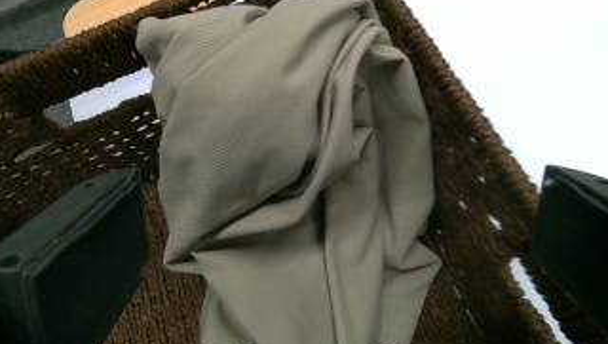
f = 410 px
Can you tell how far point (x=515, y=16) is from the camera? Tell me briefly.
Answer:
30 cm.
Looking at this photo, what's the depth of the crumpled grey cloth at pixel (x=293, y=177)? Tell me briefly.
Answer:
The depth is 15 cm.
What distance is point (x=274, y=29) from the camera at? Tell me briefly.
Answer:
14 cm, roughly.
Where along the depth axis is point (x=386, y=314), counting from the camera? Tell me briefly.
Answer:
Estimated at 22 cm.
For this image, is point (x=481, y=162) less than 8 cm away from the camera?
Answer:
nope
